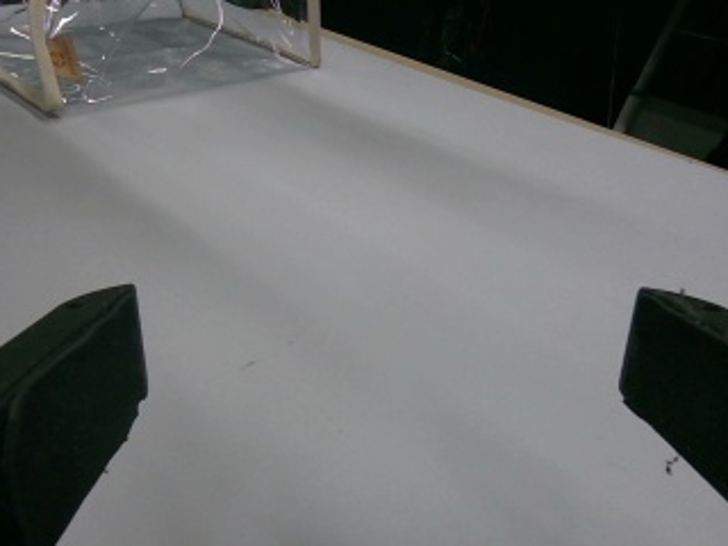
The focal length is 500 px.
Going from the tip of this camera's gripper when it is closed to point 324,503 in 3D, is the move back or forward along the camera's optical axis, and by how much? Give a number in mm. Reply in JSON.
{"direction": "forward", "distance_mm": 31}

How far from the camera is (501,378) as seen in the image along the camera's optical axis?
0.193m

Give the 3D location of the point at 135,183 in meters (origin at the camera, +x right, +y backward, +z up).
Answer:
(-0.126, -0.266, 0.049)

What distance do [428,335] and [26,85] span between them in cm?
32.3

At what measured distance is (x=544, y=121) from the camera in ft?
1.439

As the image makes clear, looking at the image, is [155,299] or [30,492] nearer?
[30,492]

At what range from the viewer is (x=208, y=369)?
175 millimetres

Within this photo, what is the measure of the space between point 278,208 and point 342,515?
169 millimetres

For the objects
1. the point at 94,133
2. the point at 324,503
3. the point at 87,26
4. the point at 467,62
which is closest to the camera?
the point at 324,503

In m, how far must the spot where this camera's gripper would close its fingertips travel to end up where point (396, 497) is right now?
0.071

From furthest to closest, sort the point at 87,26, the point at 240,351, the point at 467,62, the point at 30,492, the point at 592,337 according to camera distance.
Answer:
the point at 467,62 → the point at 87,26 → the point at 592,337 → the point at 240,351 → the point at 30,492

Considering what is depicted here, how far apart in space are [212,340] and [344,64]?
39.2 cm

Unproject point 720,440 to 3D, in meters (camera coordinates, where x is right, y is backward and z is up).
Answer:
(0.049, -0.070, -0.023)

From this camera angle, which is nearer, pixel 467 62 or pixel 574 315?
pixel 574 315

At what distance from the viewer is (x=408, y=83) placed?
1.559 ft

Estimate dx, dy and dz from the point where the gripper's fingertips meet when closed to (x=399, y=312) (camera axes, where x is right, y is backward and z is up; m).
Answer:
(0.012, -0.102, -0.011)

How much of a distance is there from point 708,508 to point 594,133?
1.119ft

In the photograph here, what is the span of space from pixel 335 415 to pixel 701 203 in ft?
1.035

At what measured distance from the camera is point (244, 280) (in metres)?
0.216

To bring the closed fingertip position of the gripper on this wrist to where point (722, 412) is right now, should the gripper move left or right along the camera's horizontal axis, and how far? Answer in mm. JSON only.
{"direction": "right", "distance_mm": 46}

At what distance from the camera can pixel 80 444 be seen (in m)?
0.069

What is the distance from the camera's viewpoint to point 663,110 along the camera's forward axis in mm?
1475

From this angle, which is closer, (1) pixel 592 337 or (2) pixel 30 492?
(2) pixel 30 492

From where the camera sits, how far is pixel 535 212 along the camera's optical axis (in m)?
0.304

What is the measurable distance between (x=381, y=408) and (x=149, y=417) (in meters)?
0.077

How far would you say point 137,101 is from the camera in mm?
354

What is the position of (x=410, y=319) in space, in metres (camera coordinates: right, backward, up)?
(0.020, -0.212, -0.020)
